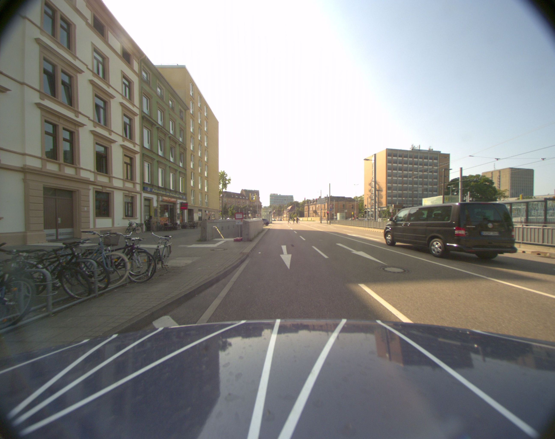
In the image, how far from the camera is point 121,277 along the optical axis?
412cm

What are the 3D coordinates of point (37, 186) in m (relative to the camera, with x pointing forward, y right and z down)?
(10.40, -12.87, -1.87)

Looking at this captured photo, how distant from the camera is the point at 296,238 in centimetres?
1494

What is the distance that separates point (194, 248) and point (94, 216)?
9.42 metres

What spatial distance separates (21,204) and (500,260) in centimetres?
1971

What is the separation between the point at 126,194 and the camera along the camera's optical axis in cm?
1667

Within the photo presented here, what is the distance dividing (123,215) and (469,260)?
22.1 m

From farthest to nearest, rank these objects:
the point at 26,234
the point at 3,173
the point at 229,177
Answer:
the point at 229,177 > the point at 26,234 > the point at 3,173

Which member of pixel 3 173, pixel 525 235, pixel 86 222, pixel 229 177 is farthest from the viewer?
pixel 229 177

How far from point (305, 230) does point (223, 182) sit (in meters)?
46.4

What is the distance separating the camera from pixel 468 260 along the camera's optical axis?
228 inches

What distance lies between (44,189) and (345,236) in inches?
761

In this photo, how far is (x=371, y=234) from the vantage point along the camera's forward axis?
724 inches

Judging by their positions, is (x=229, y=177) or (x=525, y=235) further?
(x=229, y=177)

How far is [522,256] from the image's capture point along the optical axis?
17.4 feet

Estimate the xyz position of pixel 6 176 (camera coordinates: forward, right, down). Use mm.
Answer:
(9371, -13063, -2189)

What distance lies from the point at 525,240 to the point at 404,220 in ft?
12.0

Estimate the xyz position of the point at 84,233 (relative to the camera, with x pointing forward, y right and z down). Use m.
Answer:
(12.84, -12.79, 0.80)

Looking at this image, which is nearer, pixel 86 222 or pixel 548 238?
pixel 548 238

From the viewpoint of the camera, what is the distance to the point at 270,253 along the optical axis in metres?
9.35

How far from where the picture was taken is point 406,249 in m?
9.52

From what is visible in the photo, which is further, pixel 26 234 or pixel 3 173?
pixel 26 234

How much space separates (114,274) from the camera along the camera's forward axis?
4.25 meters
